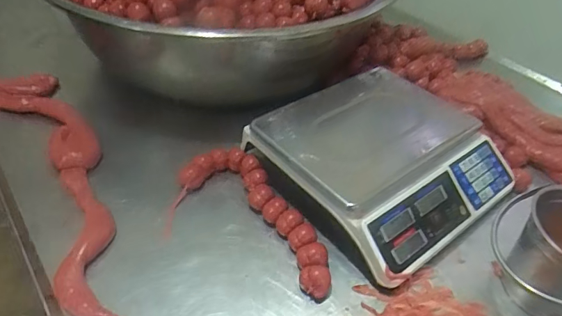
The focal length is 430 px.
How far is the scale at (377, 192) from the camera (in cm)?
68.4
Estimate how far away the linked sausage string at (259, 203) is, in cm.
64.3
